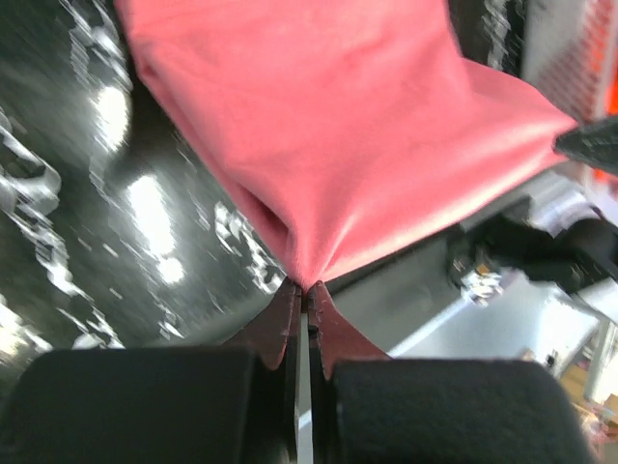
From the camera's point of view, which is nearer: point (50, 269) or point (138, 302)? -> point (50, 269)
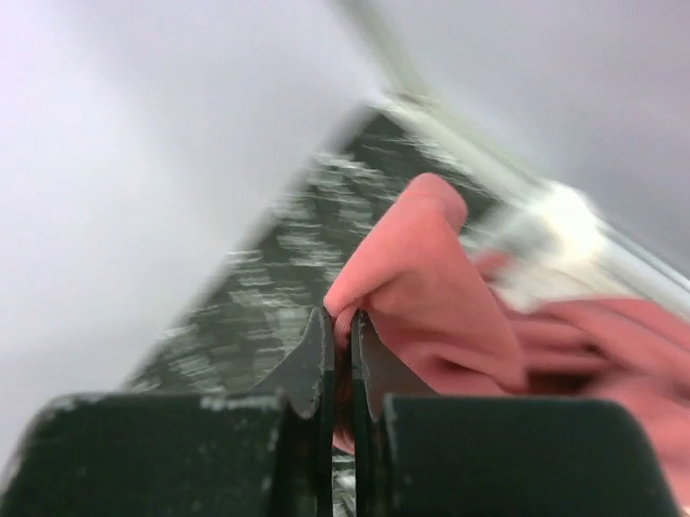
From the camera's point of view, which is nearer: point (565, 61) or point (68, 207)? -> point (565, 61)
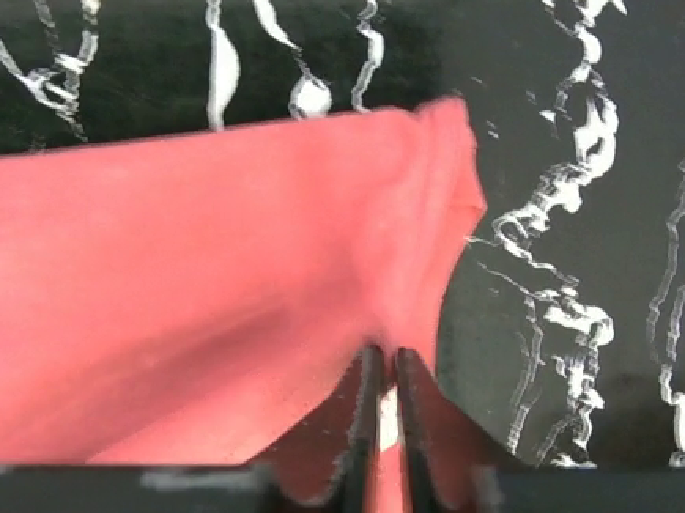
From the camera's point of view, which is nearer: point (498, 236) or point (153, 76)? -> point (153, 76)
